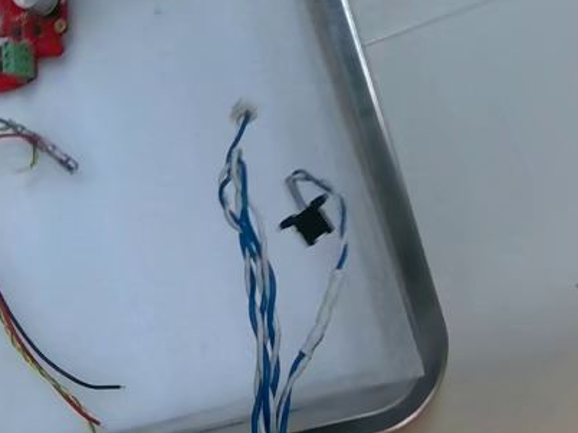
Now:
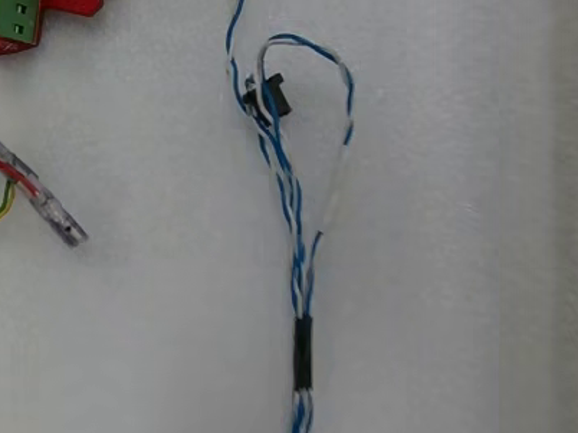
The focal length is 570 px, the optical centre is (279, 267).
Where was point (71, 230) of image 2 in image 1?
[68, 162]
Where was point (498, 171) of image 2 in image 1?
[278, 79]
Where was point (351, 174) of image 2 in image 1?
[204, 100]
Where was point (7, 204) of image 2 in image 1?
[35, 161]
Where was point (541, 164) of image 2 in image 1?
[299, 69]
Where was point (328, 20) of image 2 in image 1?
[176, 27]
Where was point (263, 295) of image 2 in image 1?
[173, 174]
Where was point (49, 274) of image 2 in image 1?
[63, 191]
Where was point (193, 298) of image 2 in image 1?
[138, 185]
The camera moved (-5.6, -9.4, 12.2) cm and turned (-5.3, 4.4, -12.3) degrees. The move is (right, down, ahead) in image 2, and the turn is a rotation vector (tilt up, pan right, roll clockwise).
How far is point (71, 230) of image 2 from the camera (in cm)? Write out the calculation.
In image 1: (68, 162)
Lens distortion: small
Corrected for the turn = (68, 162) rotated by (5.3, -4.4, 12.3) degrees = (46, 52)
Shift in y = 52 - 230 = -178 px
Pixels from centre = 52 - 267 = -215 px
Depth = (focal length * move down - pixels from centre * move ahead) / shift = (570 * (-9.4) - (-215) * 12.2) / (-178) = (-5358 - (-2623)) / (-178) = -2735 / (-178) = 15.4 cm
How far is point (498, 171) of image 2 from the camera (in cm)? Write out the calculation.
In image 1: (278, 79)
Lens distortion: small
Corrected for the turn = (278, 79) rotated by (5.3, -4.4, 12.3) degrees = (281, 18)
Shift in x = 281 - 498 = -217 px
Pixels from centre = 281 - 279 = 2 px
Depth = (focal length * move right - pixels from centre * move ahead) / shift = (570 * (-5.6) - 2 * 12.2) / (-217) = (-3192 - 24.4) / (-217) = -3216.4 / (-217) = 14.8 cm
